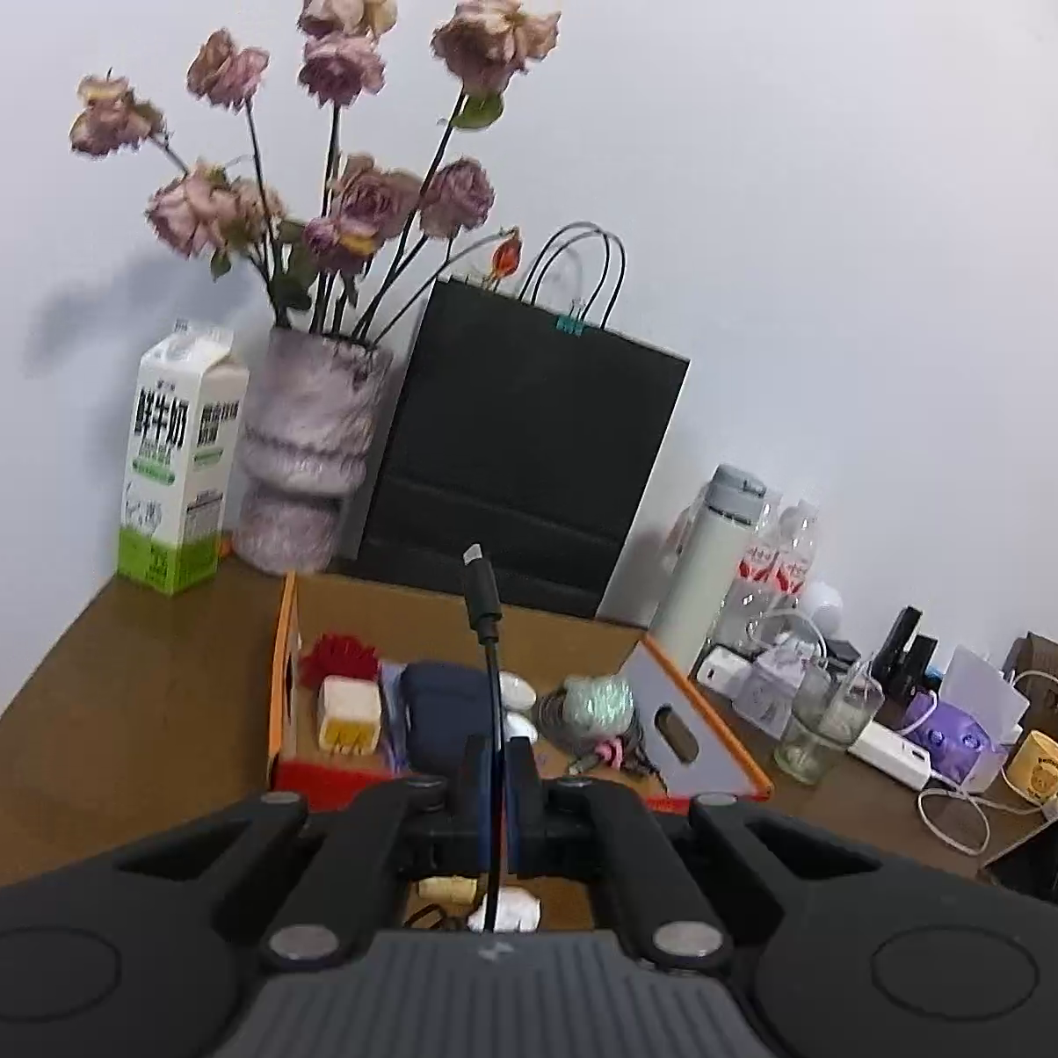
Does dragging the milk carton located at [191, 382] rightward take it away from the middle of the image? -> No
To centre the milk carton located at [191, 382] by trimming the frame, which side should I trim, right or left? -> Right
